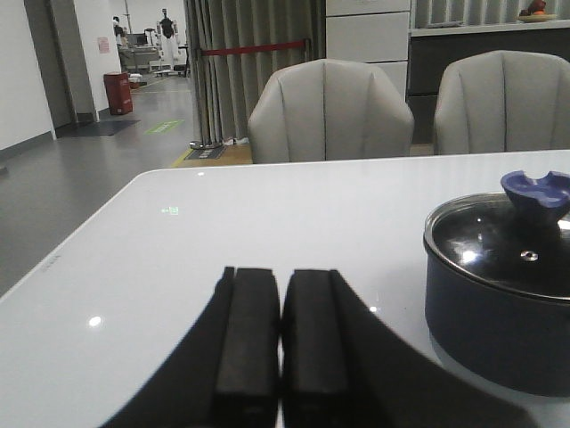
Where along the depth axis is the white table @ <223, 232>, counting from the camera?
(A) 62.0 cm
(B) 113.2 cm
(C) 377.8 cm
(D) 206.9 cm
(A)
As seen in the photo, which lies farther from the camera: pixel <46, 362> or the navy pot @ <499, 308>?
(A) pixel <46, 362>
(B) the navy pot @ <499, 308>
(A)
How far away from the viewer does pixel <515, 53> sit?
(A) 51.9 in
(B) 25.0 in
(A)
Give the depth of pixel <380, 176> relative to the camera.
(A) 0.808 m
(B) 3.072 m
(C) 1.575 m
(A)
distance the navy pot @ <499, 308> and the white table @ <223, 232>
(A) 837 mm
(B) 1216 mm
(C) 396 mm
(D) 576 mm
(C)
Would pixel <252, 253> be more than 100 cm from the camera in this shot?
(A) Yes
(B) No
(B)
